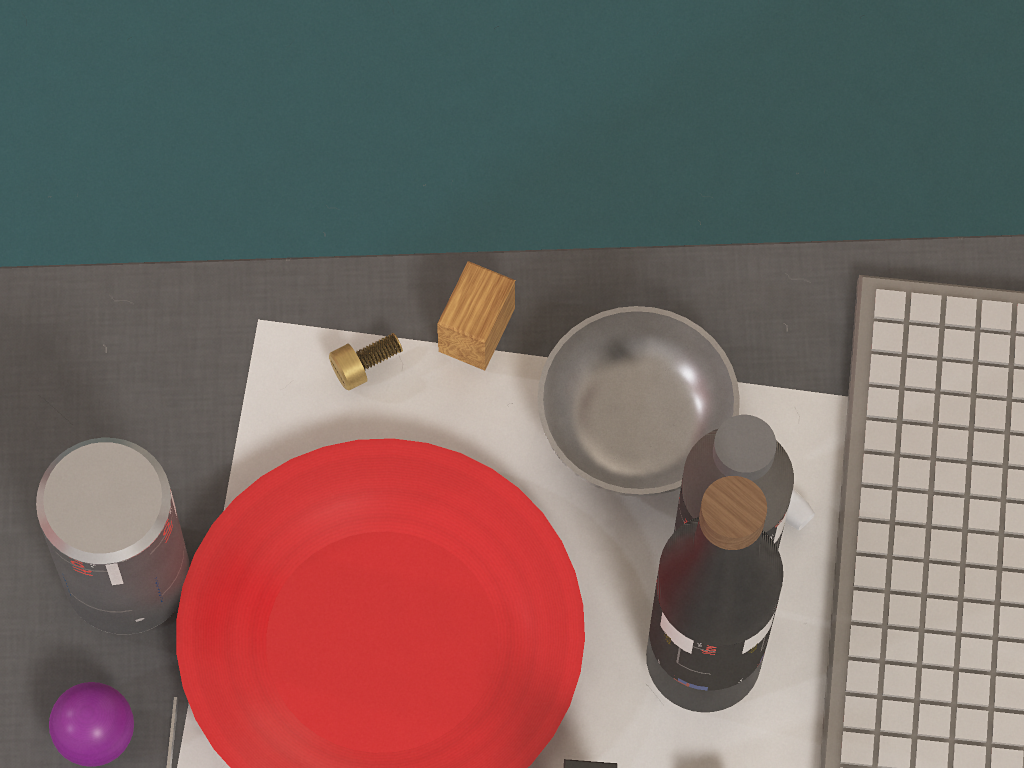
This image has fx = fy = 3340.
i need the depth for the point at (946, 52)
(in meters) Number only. 2.67
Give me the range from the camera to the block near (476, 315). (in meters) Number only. 1.76
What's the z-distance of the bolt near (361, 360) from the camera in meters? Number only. 1.78
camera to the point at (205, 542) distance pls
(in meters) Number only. 1.73
